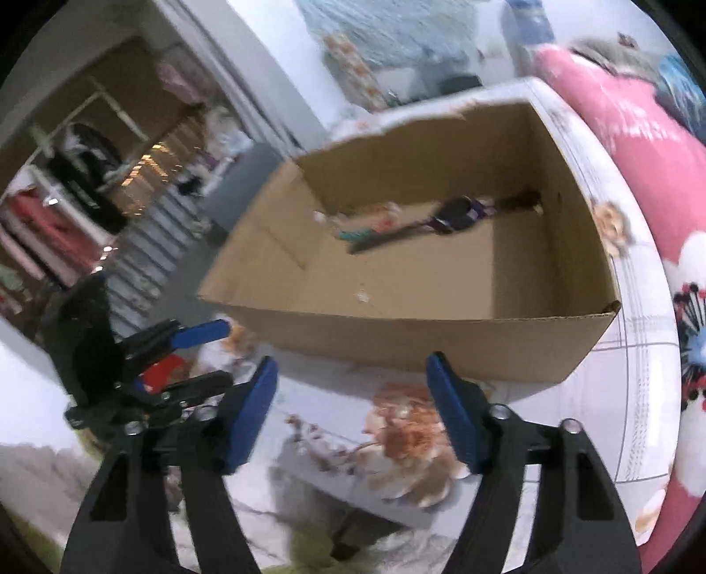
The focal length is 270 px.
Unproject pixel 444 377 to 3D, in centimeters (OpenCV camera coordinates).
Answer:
(3.5, 3.2, 9.4)

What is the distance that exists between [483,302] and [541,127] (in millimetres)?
157

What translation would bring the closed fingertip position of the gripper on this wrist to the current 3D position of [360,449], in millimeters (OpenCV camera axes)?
(7, 93, 67)

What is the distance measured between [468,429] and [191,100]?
274.7 cm

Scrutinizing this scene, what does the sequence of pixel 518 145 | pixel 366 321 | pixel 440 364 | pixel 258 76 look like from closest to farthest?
pixel 440 364
pixel 366 321
pixel 518 145
pixel 258 76

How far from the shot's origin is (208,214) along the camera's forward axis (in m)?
1.390

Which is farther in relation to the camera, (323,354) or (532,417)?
(323,354)

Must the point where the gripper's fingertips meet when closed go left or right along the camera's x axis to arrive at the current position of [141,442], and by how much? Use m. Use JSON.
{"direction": "left", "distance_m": 0.072}

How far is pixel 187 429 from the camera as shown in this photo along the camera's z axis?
0.217 feet

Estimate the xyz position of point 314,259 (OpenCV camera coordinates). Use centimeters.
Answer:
(-4.8, -4.3, 35.9)

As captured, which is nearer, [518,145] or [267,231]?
[518,145]

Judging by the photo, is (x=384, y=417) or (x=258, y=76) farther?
(x=258, y=76)

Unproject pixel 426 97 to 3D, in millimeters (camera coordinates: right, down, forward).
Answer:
(575, -1463, 1596)

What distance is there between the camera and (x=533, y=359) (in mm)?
120

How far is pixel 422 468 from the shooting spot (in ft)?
0.539

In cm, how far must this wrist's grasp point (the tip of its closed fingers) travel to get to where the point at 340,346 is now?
7.2

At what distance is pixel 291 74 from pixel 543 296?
1.897m

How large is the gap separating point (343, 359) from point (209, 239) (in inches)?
85.48

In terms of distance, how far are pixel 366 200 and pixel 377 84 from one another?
1873 mm

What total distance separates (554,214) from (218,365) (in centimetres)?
42.8

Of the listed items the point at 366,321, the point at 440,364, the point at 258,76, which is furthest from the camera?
the point at 258,76

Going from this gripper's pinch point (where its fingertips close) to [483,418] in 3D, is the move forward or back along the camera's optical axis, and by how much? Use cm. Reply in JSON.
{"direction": "back", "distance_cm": 5.8}

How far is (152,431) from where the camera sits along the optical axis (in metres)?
0.069

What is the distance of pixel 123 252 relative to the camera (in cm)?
174.3

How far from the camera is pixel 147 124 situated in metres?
1.660

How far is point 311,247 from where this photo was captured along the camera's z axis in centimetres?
35.9

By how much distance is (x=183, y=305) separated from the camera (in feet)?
5.406
